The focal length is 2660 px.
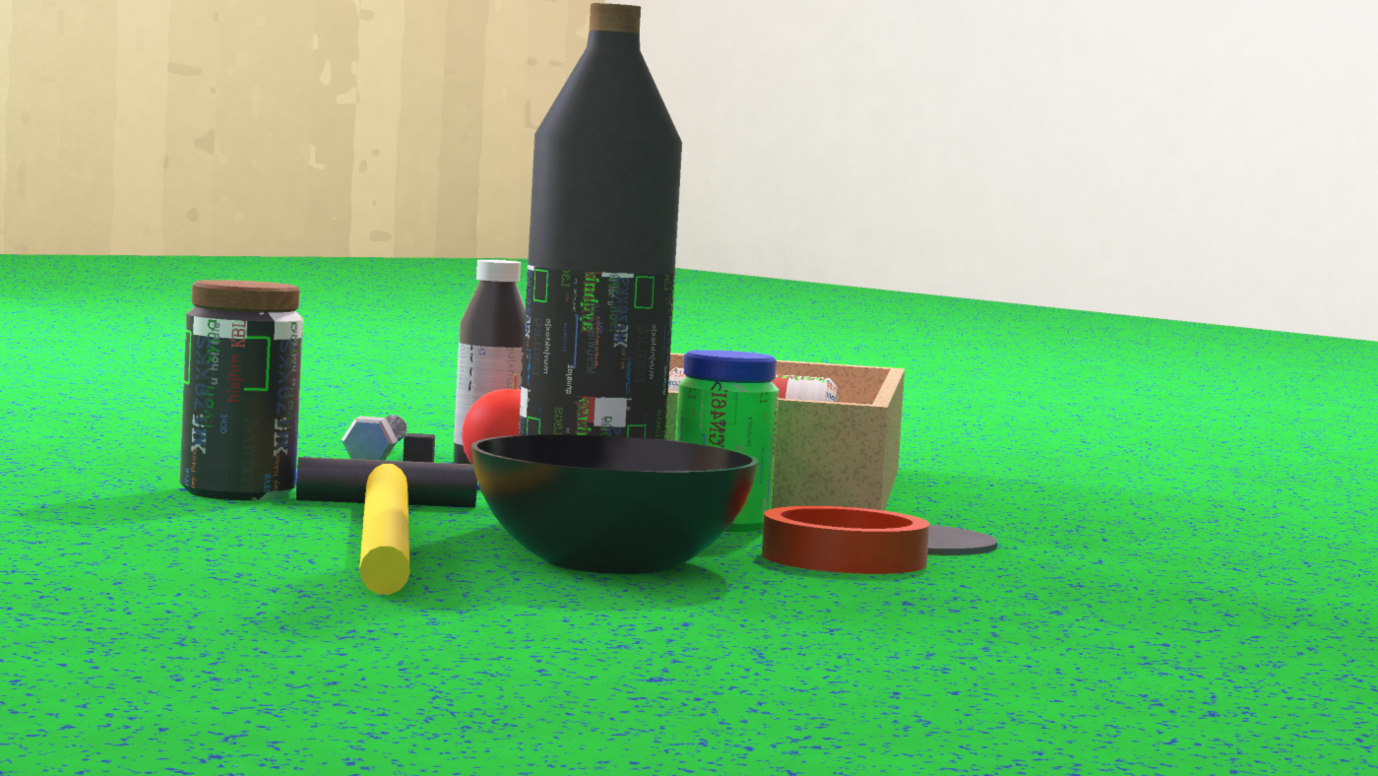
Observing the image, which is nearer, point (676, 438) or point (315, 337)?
point (676, 438)

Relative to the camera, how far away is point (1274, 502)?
190.5 centimetres

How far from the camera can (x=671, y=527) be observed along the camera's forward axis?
1.406 meters

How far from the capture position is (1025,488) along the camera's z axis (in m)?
1.902

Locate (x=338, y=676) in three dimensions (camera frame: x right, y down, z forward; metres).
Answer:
(-0.149, 0.122, 1.133)

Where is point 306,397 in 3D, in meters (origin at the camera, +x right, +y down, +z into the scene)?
(-0.321, 0.008, 2.236)

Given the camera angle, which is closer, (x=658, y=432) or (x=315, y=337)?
(x=658, y=432)

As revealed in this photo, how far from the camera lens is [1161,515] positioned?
180.1 cm

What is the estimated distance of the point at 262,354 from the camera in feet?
5.293

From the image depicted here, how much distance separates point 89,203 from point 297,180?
1.335ft

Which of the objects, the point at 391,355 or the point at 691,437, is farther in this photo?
the point at 391,355

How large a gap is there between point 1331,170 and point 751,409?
96.86 inches

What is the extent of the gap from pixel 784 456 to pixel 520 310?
25.9 cm

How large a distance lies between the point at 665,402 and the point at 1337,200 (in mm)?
2483

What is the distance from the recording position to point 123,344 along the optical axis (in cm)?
263.0

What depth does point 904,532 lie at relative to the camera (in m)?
1.491

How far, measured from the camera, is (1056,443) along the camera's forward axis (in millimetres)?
2214

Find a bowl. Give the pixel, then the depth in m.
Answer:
(612, 501), 1.390 m

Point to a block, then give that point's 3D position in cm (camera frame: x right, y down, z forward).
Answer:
(418, 447), at (-18.6, 4.1, 183.4)
